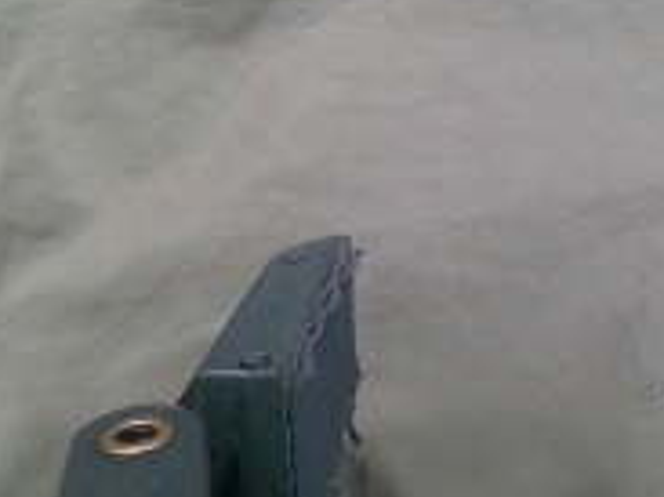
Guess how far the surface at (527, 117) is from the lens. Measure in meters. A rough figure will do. Estimated at 0.16 meters.
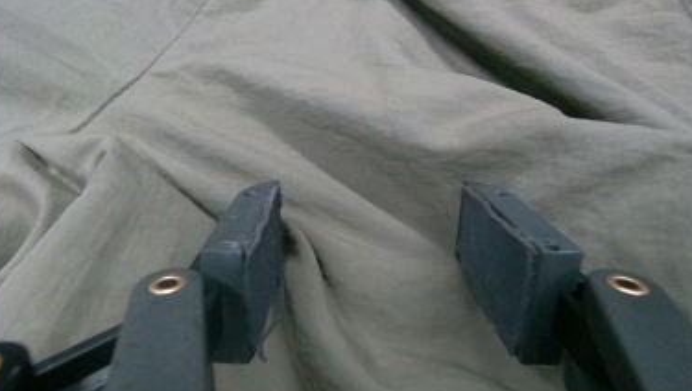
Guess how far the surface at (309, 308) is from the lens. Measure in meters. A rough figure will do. Estimated at 0.10 meters.
